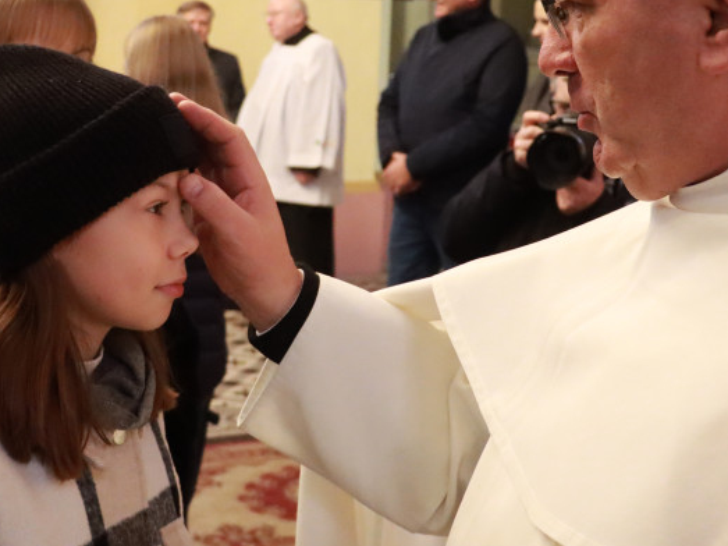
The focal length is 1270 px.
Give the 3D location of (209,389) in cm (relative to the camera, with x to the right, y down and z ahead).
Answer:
(-35, 26, 289)

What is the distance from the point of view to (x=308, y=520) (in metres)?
1.86

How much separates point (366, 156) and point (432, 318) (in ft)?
19.3

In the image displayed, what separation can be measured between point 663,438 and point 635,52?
440 millimetres

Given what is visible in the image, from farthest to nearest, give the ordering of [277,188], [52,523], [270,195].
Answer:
[277,188] > [270,195] > [52,523]

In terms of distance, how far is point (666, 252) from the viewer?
5.10 ft

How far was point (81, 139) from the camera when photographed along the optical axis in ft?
4.68

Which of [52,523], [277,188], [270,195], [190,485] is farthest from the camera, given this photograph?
[277,188]

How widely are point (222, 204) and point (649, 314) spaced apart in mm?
552

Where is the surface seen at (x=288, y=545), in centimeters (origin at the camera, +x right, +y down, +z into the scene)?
(-23, 84, 397)

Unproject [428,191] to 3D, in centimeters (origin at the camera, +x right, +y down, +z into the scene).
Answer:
(27, -34, 536)

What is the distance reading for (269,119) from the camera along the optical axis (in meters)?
6.01

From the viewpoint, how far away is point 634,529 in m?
1.31

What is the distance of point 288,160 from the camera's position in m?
5.98

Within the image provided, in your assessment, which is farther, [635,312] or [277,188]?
[277,188]

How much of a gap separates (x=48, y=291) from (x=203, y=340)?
1.41 metres

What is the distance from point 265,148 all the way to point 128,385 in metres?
4.51

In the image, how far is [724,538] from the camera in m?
1.28

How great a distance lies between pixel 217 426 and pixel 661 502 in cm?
390

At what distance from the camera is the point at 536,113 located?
294 cm

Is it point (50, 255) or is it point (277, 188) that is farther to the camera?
point (277, 188)

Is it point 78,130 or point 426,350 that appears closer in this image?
point 78,130

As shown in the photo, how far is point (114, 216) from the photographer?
1466 mm
